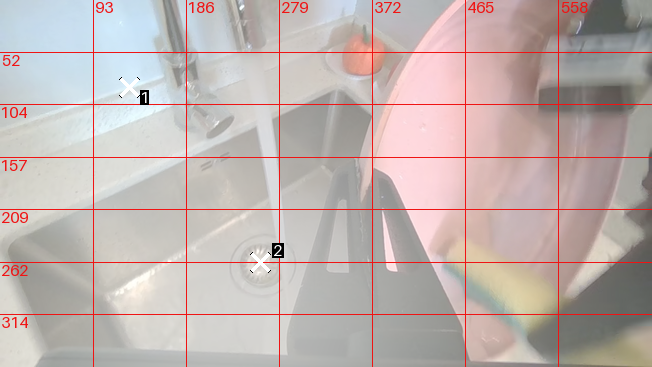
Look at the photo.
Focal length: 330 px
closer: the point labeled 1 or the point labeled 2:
The point labeled 1.
